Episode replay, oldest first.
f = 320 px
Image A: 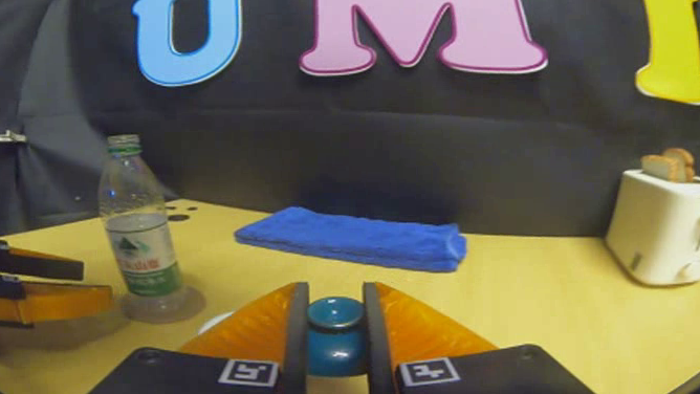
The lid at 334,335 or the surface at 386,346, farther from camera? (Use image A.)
lid at 334,335
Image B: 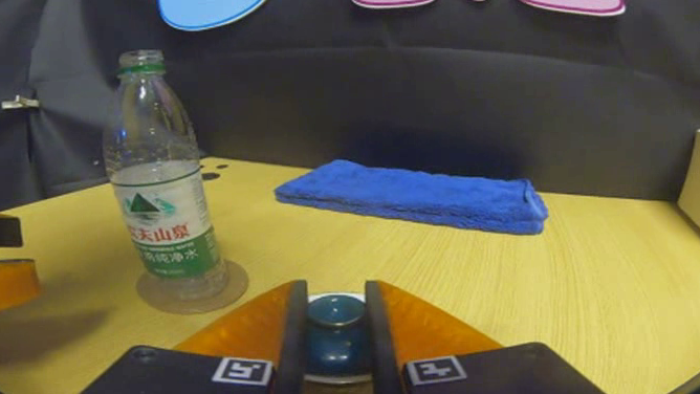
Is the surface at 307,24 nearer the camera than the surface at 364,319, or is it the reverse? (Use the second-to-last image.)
surface at 364,319
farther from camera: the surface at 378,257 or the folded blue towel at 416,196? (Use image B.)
folded blue towel at 416,196
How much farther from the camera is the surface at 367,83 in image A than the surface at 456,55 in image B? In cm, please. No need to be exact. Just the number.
9
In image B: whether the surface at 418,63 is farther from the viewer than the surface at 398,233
yep
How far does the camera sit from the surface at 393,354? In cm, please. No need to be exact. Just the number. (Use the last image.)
8
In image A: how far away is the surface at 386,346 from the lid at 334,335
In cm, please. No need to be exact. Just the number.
3
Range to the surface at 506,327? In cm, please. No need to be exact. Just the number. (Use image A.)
25
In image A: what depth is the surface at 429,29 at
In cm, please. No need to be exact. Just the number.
38
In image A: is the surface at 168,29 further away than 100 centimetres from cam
nope
